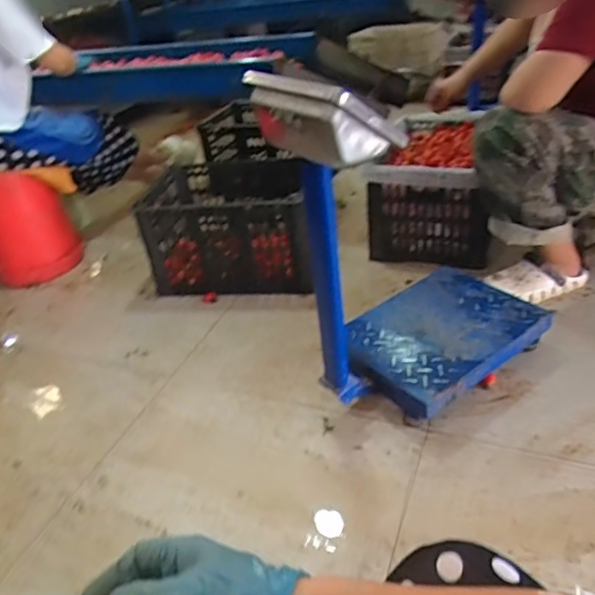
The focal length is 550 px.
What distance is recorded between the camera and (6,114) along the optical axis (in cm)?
148.0

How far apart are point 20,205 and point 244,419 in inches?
40.84

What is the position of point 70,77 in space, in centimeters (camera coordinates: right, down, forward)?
(-66.4, -64.4, 160.1)

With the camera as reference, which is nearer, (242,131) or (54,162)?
(54,162)

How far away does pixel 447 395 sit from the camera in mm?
1021

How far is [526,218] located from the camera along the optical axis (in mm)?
1247

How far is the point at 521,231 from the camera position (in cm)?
127.4

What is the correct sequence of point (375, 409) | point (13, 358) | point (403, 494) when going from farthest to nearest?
point (13, 358), point (375, 409), point (403, 494)

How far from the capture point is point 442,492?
3.087 ft

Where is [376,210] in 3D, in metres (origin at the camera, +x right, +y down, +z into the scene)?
(0.217, -0.238, 1.503)

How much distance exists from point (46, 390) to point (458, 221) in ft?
3.66

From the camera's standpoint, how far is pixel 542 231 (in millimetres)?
1264

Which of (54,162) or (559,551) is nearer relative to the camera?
(559,551)

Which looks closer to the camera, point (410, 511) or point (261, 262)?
point (410, 511)

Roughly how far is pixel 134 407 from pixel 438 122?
4.017 feet

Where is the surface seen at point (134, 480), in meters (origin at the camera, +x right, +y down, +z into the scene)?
(-0.310, 0.348, 1.043)

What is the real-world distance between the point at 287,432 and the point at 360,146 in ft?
2.02

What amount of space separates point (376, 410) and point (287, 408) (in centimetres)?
18.7

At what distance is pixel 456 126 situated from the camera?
1683 millimetres

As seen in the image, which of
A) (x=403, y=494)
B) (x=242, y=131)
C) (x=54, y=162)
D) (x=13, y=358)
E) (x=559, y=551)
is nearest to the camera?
(x=559, y=551)

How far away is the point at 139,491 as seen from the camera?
102.3cm

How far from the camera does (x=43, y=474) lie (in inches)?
42.57

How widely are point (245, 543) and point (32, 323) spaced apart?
0.96 metres
